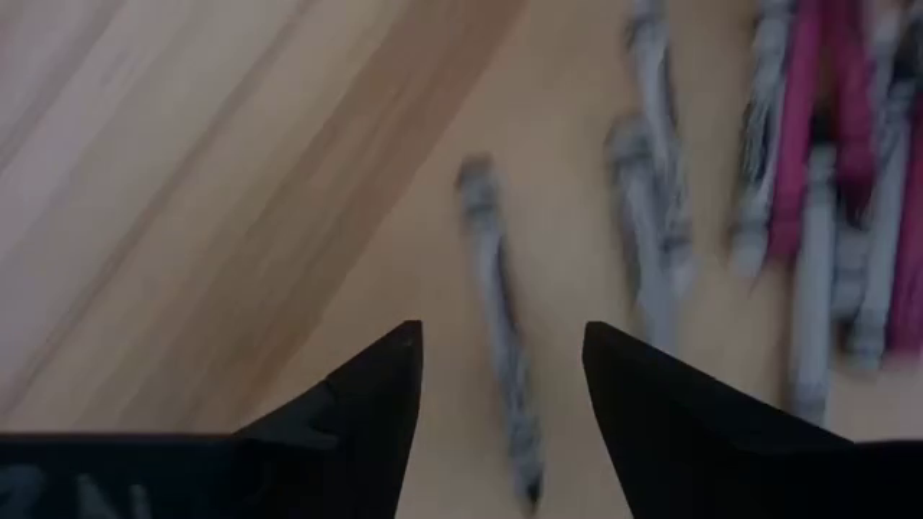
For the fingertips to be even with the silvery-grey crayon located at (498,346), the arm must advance 1.3 cm.
